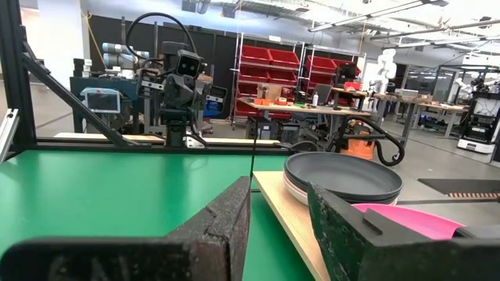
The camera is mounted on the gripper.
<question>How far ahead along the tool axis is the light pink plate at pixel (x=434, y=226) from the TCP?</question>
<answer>15.8 centimeters</answer>
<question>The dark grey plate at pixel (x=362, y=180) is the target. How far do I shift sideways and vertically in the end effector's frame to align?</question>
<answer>19.1 centimeters to the right and 17.1 centimeters down</answer>
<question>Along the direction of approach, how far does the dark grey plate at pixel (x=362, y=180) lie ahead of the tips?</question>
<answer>30.8 centimeters</answer>
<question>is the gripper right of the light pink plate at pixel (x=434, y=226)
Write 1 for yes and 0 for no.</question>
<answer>0</answer>
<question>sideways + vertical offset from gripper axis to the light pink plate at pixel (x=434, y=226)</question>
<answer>21.8 centimeters to the right and 15.2 centimeters down</answer>
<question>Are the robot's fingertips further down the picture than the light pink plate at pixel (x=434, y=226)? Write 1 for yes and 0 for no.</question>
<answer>0</answer>
